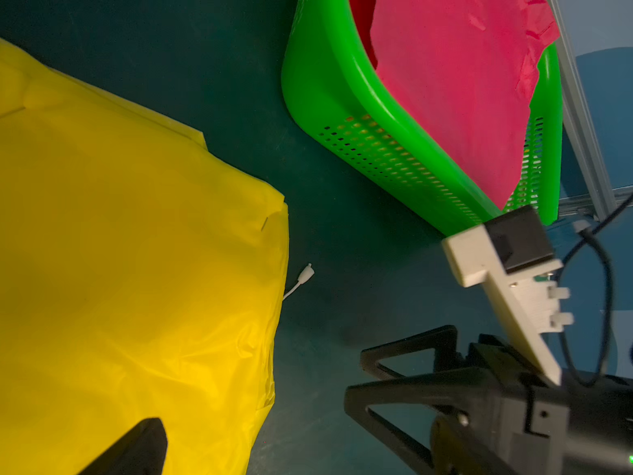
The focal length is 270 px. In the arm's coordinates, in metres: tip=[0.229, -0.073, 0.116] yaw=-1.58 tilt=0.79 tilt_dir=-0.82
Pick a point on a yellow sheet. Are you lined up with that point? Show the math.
Yellow sheet: pixel (100, 248)
Where the gripper would land if lowered vertically: (213, 345)
Offset right in the image ~ -0.058 m
Offset up in the image ~ 0.055 m
Image right, in the arm's axes = (cos(yaw), sin(yaw)) = (cos(-1.58), sin(-1.58)) = (-0.009, -1.000)
Image up, in the arm's axes = (-sin(yaw), cos(yaw)) = (1.000, -0.009)
Move = offset right * image right + offset up * image up = -0.058 * (-0.009, -1.000) + 0.055 * (1.000, -0.009) = (0.056, 0.058) m
Target = tip + move = (0.229, -0.073) + (0.056, 0.058) = (0.285, -0.015) m
Distance to move = sqrt(0.056**2 + 0.058**2) = 0.081 m
Lined up (within 0.02 m)? 0.081 >= 0.02, so no
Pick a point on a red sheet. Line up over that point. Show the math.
Red sheet: pixel (458, 51)
Where the gripper would land if lowered vertically: (213, 345)
Offset right in the image ~ 0.174 m
Offset up in the image ~ 0.209 m
Image right, in the arm's axes = (cos(yaw), sin(yaw)) = (cos(-1.58), sin(-1.58)) = (-0.009, -1.000)
Image up, in the arm's axes = (-sin(yaw), cos(yaw)) = (1.000, -0.009)
Move = offset right * image right + offset up * image up = 0.174 * (-0.009, -1.000) + 0.209 * (1.000, -0.009) = (0.207, -0.176) m
Target = tip + move = (0.229, -0.073) + (0.207, -0.176) = (0.436, -0.249) m
Distance to move = sqrt(0.207**2 + (-0.176)**2) = 0.272 m
Lined up already (within 0.02 m)? 0.272 >= 0.02, so no
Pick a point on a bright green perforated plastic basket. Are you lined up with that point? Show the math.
Bright green perforated plastic basket: pixel (341, 106)
Where the gripper would land if lowered vertically: (213, 345)
Offset right in the image ~ 0.064 m
Offset up in the image ~ 0.142 m
Image right, in the arm's axes = (cos(yaw), sin(yaw)) = (cos(-1.58), sin(-1.58)) = (-0.009, -1.000)
Image up, in the arm's axes = (-sin(yaw), cos(yaw)) = (1.000, -0.009)
Move = offset right * image right + offset up * image up = 0.064 * (-0.009, -1.000) + 0.142 * (1.000, -0.009) = (0.141, -0.065) m
Target = tip + move = (0.229, -0.073) + (0.141, -0.065) = (0.370, -0.138) m
Distance to move = sqrt(0.141**2 + (-0.065)**2) = 0.155 m
Lined up (within 0.02 m)? 0.155 >= 0.02, so no
